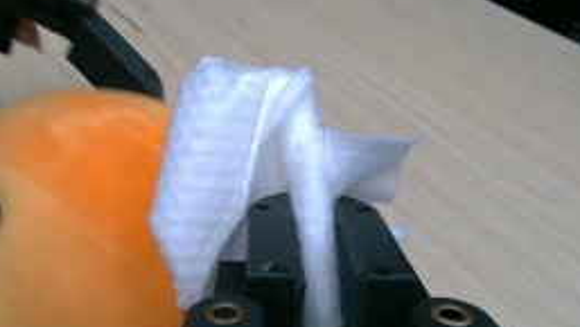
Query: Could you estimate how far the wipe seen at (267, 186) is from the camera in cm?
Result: Around 10.8 cm.
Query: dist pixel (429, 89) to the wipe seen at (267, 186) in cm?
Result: Best guess: 30.3 cm.
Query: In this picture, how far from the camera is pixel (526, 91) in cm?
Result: Close to 40.4 cm.
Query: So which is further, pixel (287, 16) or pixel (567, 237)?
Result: Pixel (287, 16) is farther.
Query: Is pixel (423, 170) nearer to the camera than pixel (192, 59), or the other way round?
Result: It's pixel (423, 170).
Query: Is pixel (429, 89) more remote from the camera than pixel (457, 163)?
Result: yes
